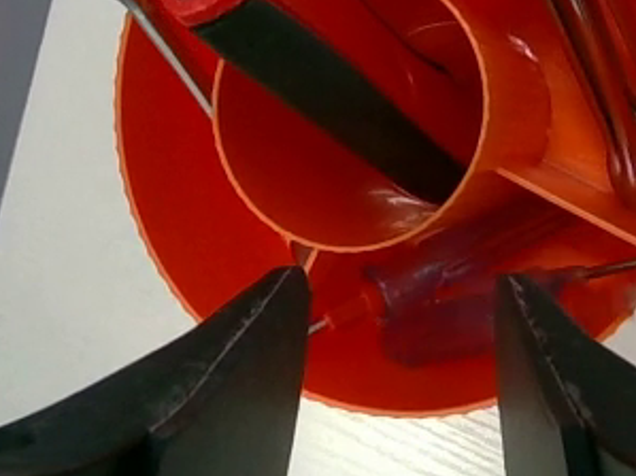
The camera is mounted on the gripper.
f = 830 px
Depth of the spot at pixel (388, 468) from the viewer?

30.8 cm.

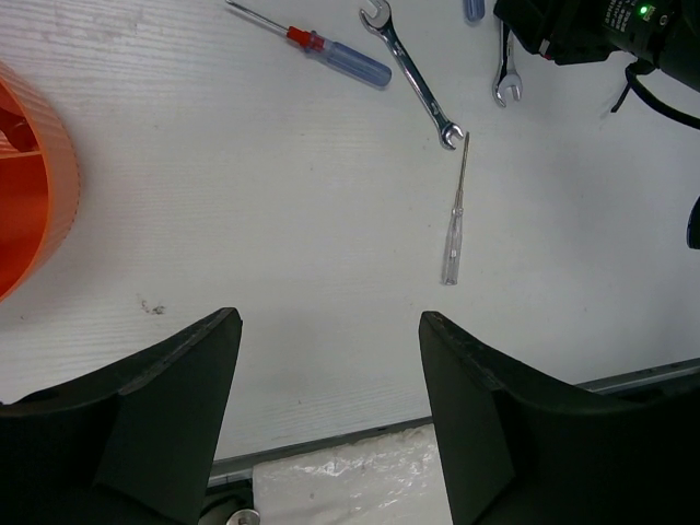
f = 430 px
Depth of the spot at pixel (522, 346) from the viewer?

45.2 cm.

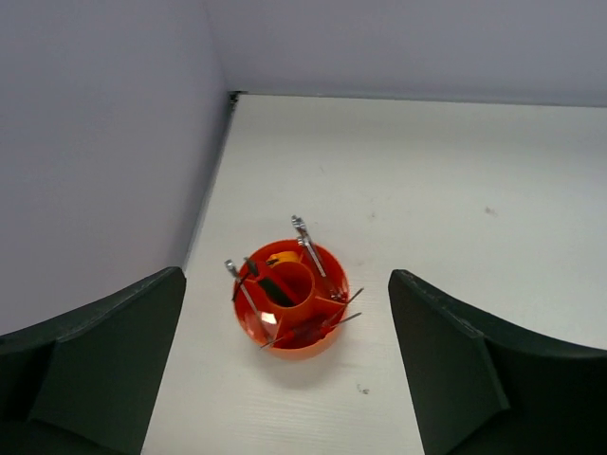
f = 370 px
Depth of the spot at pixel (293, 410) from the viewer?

48.5 cm.

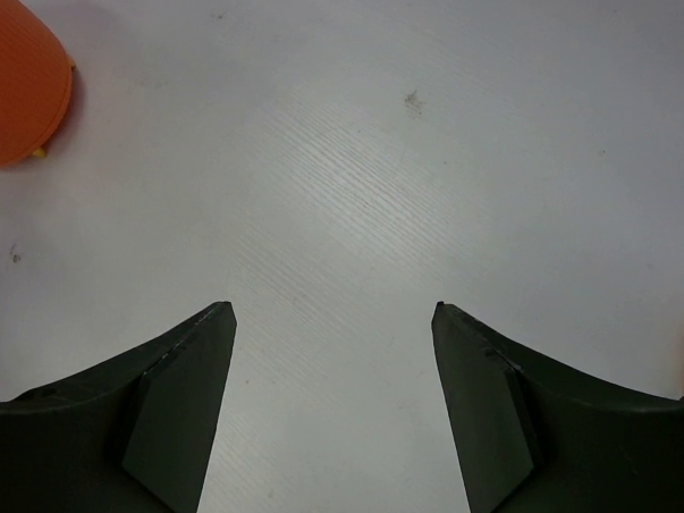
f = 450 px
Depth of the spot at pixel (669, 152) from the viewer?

31.1 cm.

